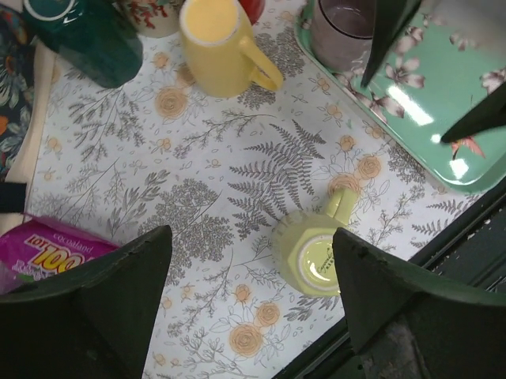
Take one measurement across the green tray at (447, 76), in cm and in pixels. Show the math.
Actual size ≈ 14.7 cm
Edge pixels: (376, 121), (457, 34)
Size in the image = sqrt((457 - 376)^2 + (121 - 34)^2) = 119 px
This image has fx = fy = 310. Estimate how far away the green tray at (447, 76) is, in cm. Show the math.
Depth = focal length * actual size / size in the image = 310 * 14.7 / 119 = 38.3 cm
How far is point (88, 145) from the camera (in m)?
0.381
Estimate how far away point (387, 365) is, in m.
0.086
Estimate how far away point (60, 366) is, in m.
0.067
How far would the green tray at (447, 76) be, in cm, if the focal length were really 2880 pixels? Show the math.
Depth = focal length * actual size / size in the image = 2880 * 14.7 / 119 = 355.8 cm
